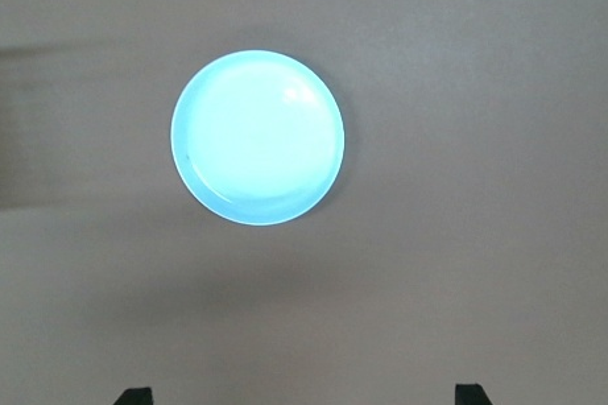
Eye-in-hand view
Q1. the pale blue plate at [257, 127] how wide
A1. Approximately 7.3 inches.

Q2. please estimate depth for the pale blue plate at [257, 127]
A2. Approximately 21.8 inches.

